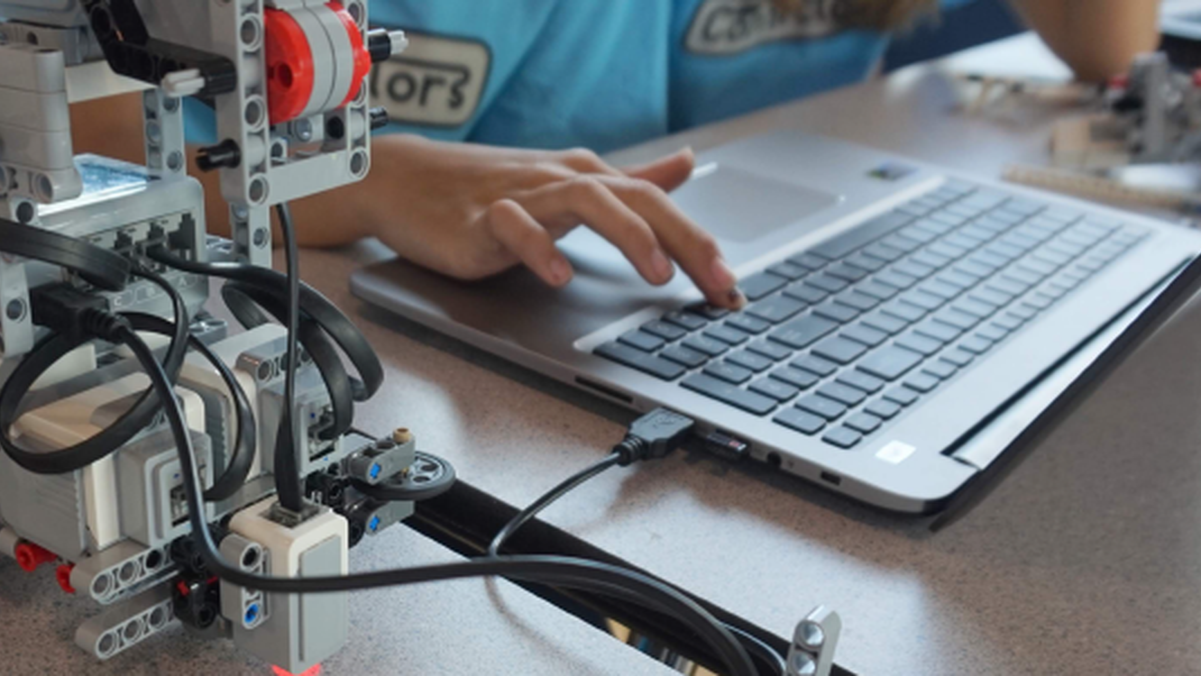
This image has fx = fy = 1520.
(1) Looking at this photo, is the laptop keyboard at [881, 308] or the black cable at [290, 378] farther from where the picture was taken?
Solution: the laptop keyboard
